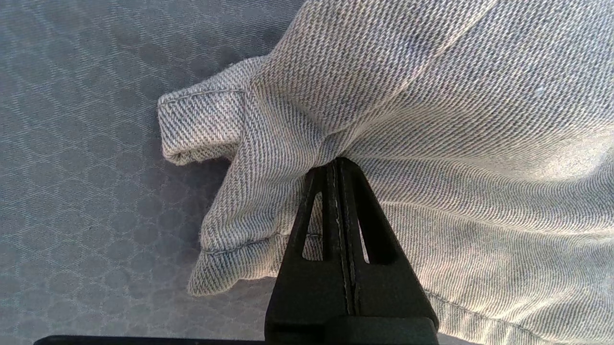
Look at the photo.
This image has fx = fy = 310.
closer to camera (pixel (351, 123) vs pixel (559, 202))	pixel (351, 123)
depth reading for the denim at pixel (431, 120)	4 in
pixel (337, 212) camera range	4 in
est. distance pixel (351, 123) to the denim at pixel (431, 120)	1 in
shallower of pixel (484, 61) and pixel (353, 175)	pixel (484, 61)
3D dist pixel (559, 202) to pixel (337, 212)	4 in
